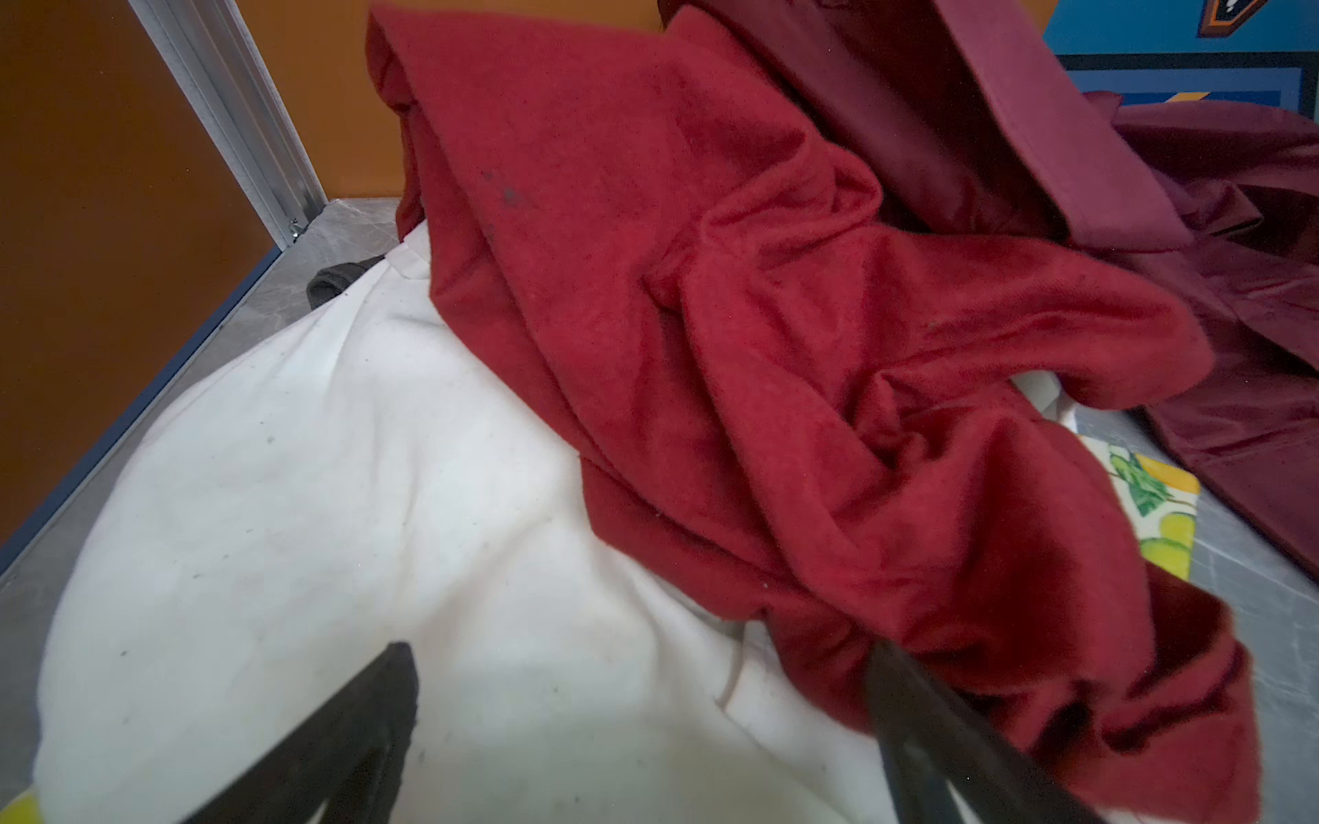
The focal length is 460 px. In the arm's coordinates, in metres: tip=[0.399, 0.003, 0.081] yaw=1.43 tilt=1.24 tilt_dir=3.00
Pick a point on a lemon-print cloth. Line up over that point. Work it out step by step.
Lemon-print cloth: at (1156, 487)
Where the gripper would land: (642, 712)
Gap right in the image: about 0.197 m
Gap up in the image: about 0.069 m
Image right, in the arm's axes = (cos(yaw), sin(yaw)) = (cos(1.43), sin(1.43)) = (0.140, 0.990)
Image up, in the arm's axes = (-sin(yaw), cos(yaw)) = (-0.990, 0.140)
Move = gap right * image right + gap up * image up = 0.197 * (0.140, 0.990) + 0.069 * (-0.990, 0.140) = (-0.041, 0.205) m
Target = tip + move = (0.399, 0.003) + (-0.041, 0.205) = (0.358, 0.208) m
Length of the move = sqrt((-0.041)^2 + 0.205^2) = 0.209 m
Lined up before the move (within 0.02 m)? 0.209 >= 0.02, so no
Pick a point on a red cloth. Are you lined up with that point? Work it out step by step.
Red cloth: at (767, 356)
Where the gripper would land: (642, 712)
Gap right in the image: about 0.036 m
Gap up in the image: about 0.072 m
Image right, in the arm's axes = (cos(yaw), sin(yaw)) = (cos(1.43), sin(1.43)) = (0.140, 0.990)
Image up, in the arm's axes = (-sin(yaw), cos(yaw)) = (-0.990, 0.140)
Move = gap right * image right + gap up * image up = 0.036 * (0.140, 0.990) + 0.072 * (-0.990, 0.140) = (-0.066, 0.046) m
Target = tip + move = (0.399, 0.003) + (-0.066, 0.046) = (0.333, 0.049) m
Length of the move = sqrt((-0.066)^2 + 0.046^2) = 0.080 m
Lined up (within 0.02 m)? 0.080 >= 0.02, so no
